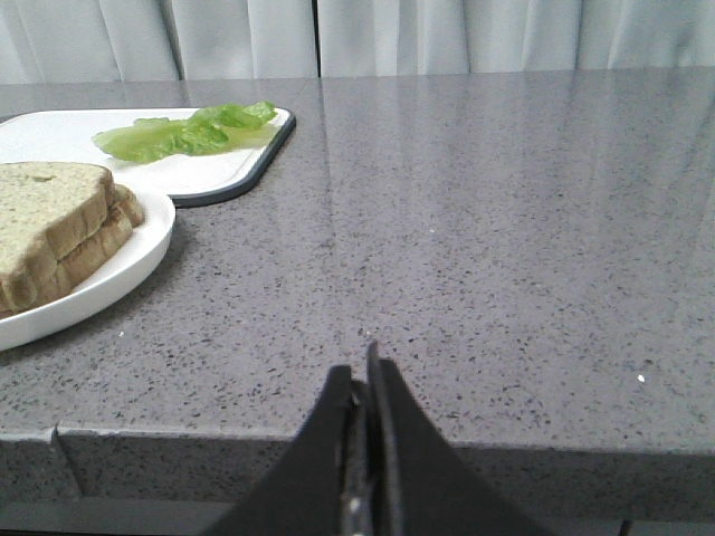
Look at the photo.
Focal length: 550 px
If x were measured leftward from the right edge, which of the lettuce and the image centre would have the higher x, the centre or the object? the object
To blur out the lettuce for privacy, which half of the image should I blur, right or left? left
